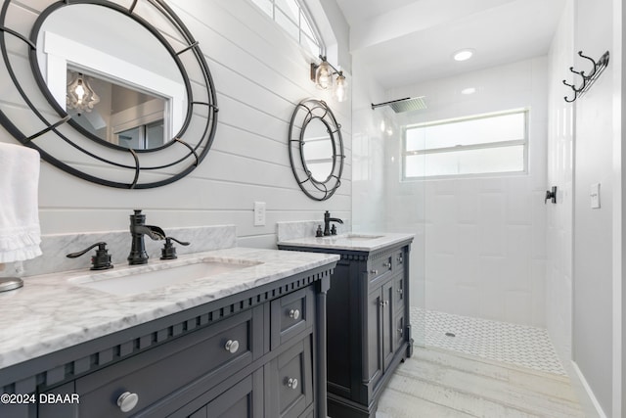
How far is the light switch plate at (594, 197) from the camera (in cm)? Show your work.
Endpoints: (595, 183), (594, 208)
Actual span ≈ 11.9 cm
Apparent span = √((595 - 594)² + (208 - 183)²) = 25 px
Focal length ≈ 300 px
Depth = focal length · actual span / apparent span = 300 · 11.9 / 25 = 142.8 cm
